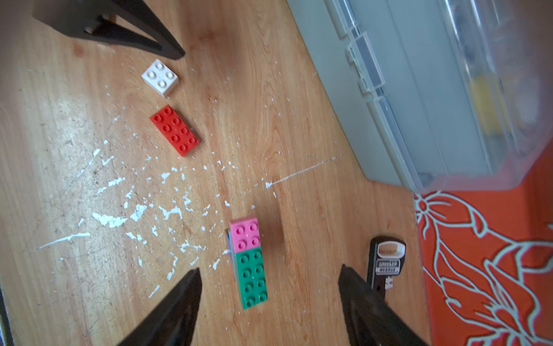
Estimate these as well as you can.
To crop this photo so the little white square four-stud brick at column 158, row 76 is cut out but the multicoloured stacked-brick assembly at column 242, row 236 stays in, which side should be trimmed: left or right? left
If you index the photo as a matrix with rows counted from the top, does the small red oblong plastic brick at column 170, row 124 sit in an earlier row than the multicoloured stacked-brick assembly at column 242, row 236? yes
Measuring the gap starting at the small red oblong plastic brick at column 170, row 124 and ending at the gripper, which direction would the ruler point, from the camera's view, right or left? right
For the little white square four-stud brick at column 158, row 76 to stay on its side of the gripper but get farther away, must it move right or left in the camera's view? left
